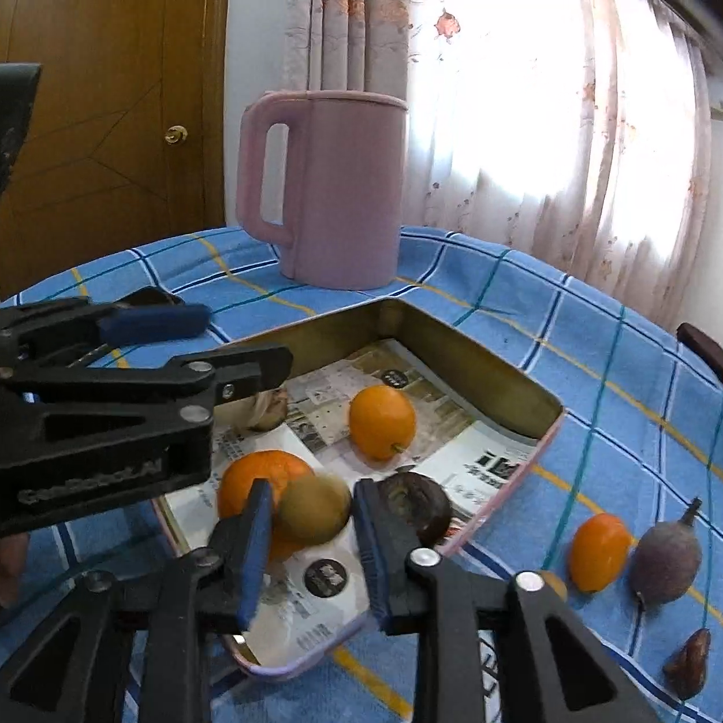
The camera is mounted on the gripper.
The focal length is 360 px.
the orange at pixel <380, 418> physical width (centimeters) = 4
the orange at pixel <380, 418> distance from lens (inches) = 7
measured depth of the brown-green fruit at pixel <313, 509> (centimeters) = 11
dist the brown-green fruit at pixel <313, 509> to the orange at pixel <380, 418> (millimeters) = 80
